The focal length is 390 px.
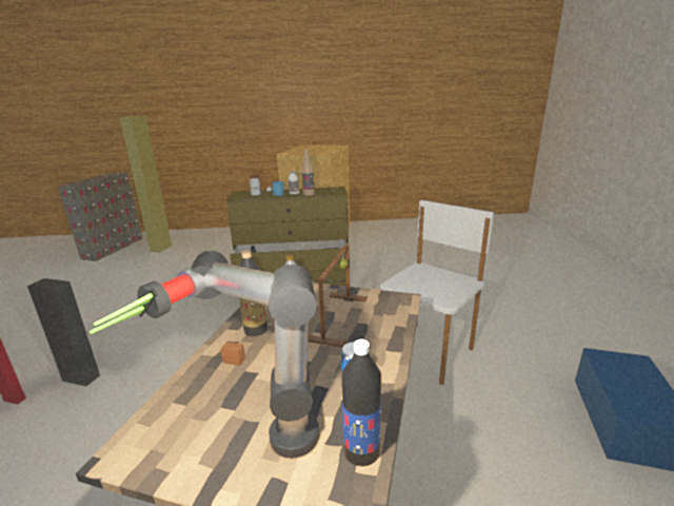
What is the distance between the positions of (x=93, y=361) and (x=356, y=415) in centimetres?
189.9

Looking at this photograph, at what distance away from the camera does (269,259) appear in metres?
2.592

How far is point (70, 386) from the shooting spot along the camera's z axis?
2111 millimetres

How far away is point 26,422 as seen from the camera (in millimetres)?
1884

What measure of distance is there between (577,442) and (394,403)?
1.161m

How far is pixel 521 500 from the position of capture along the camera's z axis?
1.467m

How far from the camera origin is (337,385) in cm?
115.6

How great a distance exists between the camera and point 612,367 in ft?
5.966

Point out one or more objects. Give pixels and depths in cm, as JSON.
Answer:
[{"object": "block", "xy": [233, 353], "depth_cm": 123.5}, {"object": "bottle", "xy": [361, 407], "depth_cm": 83.4}]

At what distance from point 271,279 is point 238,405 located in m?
0.470

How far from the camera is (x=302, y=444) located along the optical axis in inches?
36.34

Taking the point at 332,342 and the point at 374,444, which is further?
the point at 332,342

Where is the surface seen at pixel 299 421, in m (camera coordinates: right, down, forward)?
(-0.089, 0.400, 0.923)

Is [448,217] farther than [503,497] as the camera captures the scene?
Yes

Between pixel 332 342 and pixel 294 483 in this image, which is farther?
pixel 332 342

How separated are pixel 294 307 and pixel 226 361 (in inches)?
23.42

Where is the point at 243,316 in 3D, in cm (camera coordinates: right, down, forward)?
(-33.2, 22.7, 137.8)

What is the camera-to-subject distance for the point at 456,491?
1505mm
